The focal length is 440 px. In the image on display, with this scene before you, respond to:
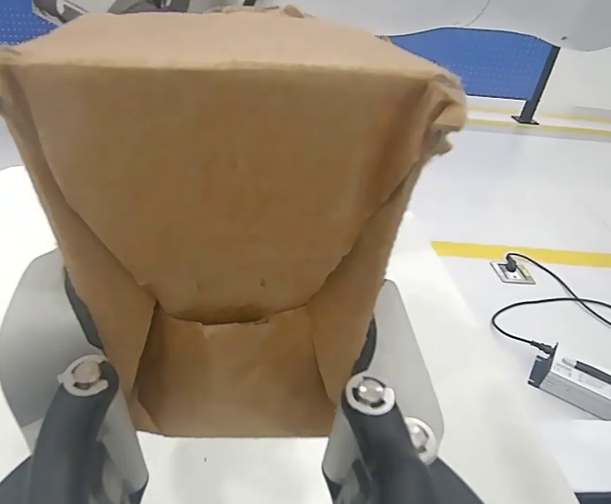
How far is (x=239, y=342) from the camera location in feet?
0.32

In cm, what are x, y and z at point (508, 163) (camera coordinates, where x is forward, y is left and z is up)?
(263.6, -110.3, 47.9)

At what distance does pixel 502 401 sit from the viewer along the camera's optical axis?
39.3cm

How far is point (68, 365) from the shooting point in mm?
79

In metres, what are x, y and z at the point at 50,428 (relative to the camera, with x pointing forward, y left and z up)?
(0.069, 0.044, -0.031)

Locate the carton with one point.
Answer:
[224,162]

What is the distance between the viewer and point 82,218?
73 mm

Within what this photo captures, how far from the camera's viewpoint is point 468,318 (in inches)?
19.06

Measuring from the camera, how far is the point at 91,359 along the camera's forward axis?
8.0 cm

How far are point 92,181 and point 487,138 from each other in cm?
316.4

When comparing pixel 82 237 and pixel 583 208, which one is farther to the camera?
pixel 583 208

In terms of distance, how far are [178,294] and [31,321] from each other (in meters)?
0.03

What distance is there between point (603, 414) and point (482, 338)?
0.97m

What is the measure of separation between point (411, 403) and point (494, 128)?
3.36m

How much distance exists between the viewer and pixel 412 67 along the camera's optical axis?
0.227 ft

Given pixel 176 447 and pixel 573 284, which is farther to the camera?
pixel 573 284

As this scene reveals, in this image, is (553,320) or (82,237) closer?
(82,237)

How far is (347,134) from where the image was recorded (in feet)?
0.23
